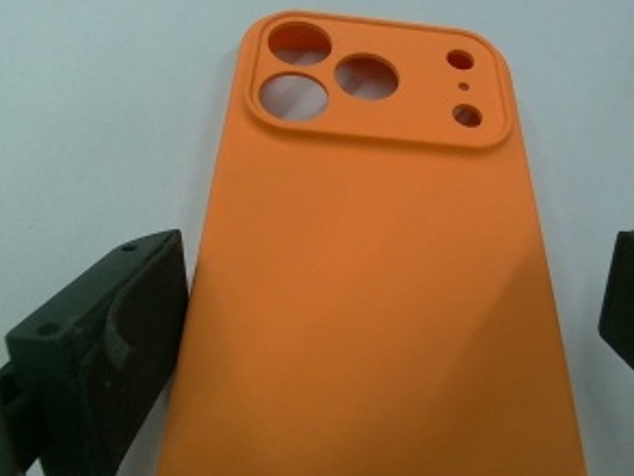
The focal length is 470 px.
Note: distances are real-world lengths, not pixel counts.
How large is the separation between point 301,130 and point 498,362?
6.6cm

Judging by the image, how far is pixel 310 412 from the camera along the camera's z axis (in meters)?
0.07

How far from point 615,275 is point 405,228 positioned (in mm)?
42

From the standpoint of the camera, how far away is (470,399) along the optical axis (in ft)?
0.28

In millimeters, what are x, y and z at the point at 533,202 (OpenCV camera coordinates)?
(51, -8, 108)

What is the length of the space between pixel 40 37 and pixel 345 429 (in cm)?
13.8

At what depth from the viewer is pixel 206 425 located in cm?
7.3

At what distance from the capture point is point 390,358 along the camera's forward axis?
0.09m

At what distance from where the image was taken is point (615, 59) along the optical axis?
0.15 metres

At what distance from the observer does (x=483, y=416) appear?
0.08 metres

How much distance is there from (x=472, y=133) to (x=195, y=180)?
0.07 metres

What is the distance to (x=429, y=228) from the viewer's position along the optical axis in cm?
10.3

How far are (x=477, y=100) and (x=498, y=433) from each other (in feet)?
0.27

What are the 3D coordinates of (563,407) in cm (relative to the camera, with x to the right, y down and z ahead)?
(4.6, 3.2, 8.4)

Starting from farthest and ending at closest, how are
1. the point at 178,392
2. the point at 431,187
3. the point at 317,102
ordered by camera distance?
the point at 317,102
the point at 431,187
the point at 178,392

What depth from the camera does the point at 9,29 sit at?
141mm

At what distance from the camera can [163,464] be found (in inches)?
2.78

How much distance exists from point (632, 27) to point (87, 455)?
0.656 ft

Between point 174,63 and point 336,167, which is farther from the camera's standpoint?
point 174,63

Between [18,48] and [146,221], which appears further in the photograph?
[18,48]

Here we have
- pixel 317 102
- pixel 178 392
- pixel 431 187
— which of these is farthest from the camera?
pixel 317 102

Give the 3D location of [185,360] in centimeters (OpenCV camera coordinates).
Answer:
(-2.1, 2.0, 7.8)

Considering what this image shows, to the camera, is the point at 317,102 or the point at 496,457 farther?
the point at 317,102
